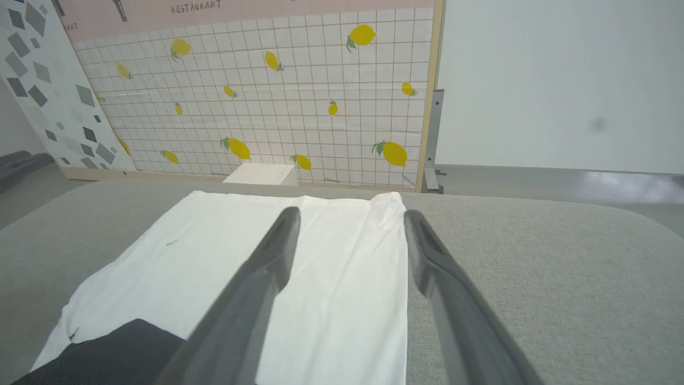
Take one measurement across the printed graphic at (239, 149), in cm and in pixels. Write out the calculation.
Real span ~ 11.6 cm
Edges: (224, 138), (250, 157)
Span in pixels = sqrt((250 - 224)**2 + (157 - 138)**2) = 32 px
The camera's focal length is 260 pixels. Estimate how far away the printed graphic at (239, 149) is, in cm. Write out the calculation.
Depth = focal length * real span / span in pixels = 260 * 11.6 / 32 = 94.2 cm
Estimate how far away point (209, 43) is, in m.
0.768
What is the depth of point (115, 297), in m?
0.264
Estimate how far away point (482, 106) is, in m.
0.862
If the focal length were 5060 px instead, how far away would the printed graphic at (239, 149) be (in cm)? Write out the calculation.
Depth = focal length * real span / span in pixels = 5060 * 11.6 / 32 = 1834.2 cm
